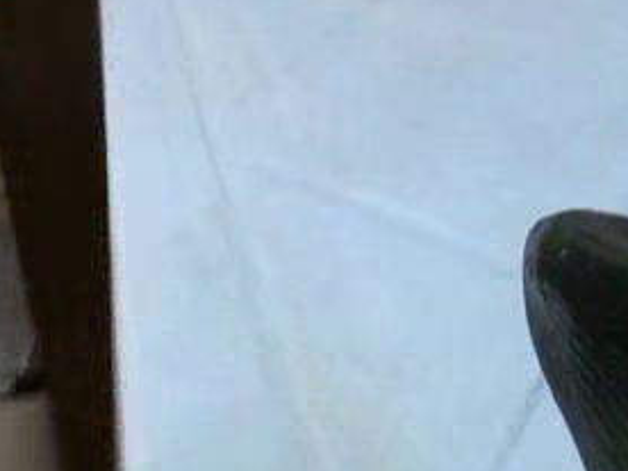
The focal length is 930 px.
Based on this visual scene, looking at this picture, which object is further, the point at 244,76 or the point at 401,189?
the point at 244,76

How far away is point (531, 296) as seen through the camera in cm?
10.8

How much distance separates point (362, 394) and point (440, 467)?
2.1 cm

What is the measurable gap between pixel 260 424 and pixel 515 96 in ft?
0.492

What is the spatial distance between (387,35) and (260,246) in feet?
0.433

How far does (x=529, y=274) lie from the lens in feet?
0.356

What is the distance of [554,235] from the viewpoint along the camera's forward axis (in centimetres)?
10.2

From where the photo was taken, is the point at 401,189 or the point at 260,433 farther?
the point at 401,189

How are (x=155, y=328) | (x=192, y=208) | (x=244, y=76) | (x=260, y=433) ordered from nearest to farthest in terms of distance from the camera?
(x=260, y=433) < (x=155, y=328) < (x=192, y=208) < (x=244, y=76)

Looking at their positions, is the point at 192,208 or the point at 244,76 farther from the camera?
the point at 244,76

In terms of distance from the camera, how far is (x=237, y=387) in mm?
181

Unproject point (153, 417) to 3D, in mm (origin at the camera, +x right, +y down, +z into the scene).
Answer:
(-31, 35, 175)

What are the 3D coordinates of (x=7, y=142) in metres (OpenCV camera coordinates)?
(-0.172, -0.052, 0.497)

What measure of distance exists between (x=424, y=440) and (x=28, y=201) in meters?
0.405

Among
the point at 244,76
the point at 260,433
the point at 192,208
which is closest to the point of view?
the point at 260,433

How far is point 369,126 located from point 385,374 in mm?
102

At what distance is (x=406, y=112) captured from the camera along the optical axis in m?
0.275

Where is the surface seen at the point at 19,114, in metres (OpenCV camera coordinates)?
(-0.163, -0.067, 0.488)

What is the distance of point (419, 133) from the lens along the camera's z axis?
26.4 centimetres

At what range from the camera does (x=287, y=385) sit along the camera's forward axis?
0.182 metres

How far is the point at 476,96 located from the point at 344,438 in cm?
14.2

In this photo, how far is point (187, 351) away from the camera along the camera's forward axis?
189mm

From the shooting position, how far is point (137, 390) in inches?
7.09
